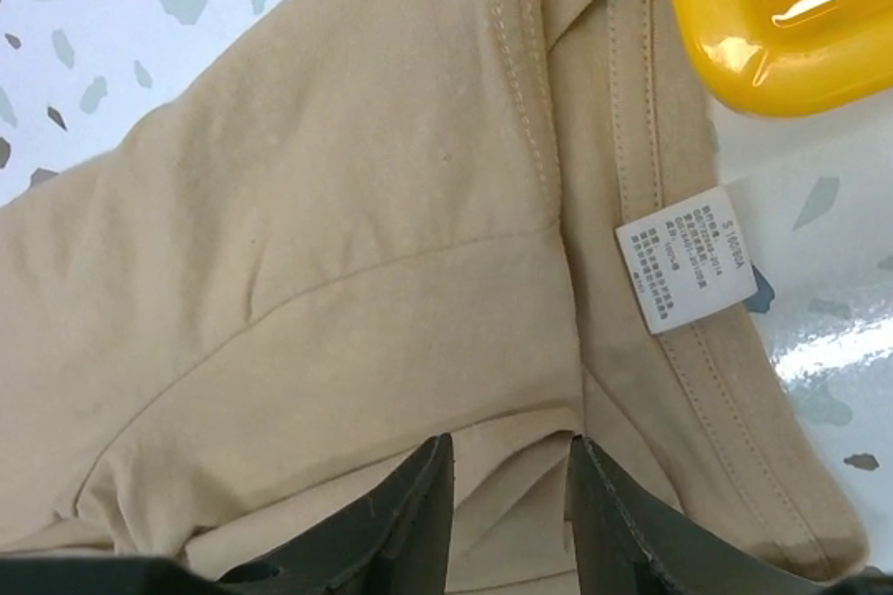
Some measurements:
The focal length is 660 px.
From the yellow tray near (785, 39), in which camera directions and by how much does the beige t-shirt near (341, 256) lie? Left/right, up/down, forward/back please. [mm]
95 mm to the left, 20 mm down, 88 mm forward

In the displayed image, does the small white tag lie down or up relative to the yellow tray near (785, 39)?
down

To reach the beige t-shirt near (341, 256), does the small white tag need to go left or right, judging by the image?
left

